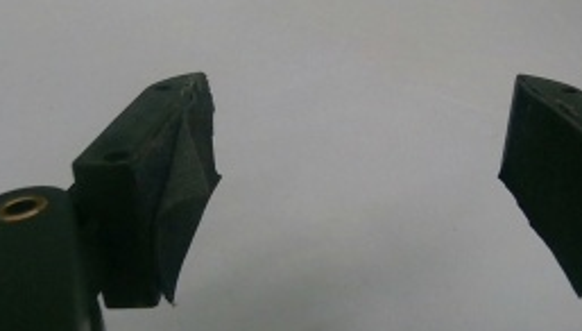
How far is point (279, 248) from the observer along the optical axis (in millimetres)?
152

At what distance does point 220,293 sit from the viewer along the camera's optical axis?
14.2cm

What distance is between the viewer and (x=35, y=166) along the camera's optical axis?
16.7cm

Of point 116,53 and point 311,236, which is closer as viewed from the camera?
point 311,236

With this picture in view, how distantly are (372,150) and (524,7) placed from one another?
0.143 metres

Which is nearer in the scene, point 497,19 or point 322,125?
point 322,125

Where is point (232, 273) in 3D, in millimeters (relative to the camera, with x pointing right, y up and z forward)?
(-17, -31, 146)

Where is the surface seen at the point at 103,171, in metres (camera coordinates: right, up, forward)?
(-0.027, -0.001, 0.075)

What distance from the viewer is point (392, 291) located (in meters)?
0.145

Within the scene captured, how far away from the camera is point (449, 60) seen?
217mm

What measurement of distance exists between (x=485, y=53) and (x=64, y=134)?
0.181 m

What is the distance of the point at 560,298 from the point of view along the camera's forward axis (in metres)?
0.145

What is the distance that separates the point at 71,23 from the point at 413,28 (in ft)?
0.503

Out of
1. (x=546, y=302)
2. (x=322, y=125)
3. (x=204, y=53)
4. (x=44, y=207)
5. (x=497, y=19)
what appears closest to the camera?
(x=44, y=207)

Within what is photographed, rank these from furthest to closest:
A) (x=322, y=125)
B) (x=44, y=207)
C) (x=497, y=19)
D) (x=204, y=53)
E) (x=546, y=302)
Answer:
(x=497, y=19)
(x=204, y=53)
(x=322, y=125)
(x=546, y=302)
(x=44, y=207)

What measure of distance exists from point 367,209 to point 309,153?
0.100 ft

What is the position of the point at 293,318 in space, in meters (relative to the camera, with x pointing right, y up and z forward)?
(0.001, -0.042, 0.139)

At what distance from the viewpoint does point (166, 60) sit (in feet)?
0.672

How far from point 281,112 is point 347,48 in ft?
0.168

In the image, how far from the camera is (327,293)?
5.65 inches

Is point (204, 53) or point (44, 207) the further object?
point (204, 53)

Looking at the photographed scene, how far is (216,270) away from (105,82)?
9.2cm

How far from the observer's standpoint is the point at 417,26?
23.2 centimetres
